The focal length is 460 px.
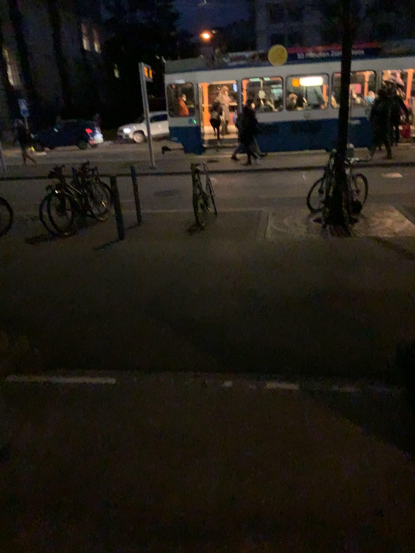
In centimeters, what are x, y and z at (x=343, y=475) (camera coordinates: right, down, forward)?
(57, 85, 189)

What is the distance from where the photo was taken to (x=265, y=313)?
392 centimetres

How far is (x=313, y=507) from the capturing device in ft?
5.72

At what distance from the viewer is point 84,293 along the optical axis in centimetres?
455

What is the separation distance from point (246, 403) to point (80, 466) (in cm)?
88

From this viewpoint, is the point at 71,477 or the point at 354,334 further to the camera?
the point at 354,334

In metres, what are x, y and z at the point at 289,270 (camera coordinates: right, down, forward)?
(0.89, 0.00, 4.93)

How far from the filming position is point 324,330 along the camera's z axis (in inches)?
140

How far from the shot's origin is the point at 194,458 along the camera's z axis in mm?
2059

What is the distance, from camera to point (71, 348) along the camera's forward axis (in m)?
3.46

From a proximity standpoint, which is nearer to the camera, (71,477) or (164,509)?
(164,509)

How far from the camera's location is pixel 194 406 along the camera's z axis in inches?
96.3

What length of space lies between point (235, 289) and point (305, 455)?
2.53m

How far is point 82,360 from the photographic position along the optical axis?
325 cm

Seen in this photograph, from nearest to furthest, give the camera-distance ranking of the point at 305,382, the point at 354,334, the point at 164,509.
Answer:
the point at 164,509 < the point at 305,382 < the point at 354,334

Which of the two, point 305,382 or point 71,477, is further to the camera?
point 305,382

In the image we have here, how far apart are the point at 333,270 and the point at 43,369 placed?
3104 millimetres

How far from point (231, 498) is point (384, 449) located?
735 mm

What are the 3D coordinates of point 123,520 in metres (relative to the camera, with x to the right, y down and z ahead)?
(-0.32, 0.96, 1.76)

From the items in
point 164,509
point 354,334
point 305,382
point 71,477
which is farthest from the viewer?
point 354,334

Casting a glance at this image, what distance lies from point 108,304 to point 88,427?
6.72 ft

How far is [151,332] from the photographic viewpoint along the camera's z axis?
145 inches

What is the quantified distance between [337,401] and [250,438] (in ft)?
1.78
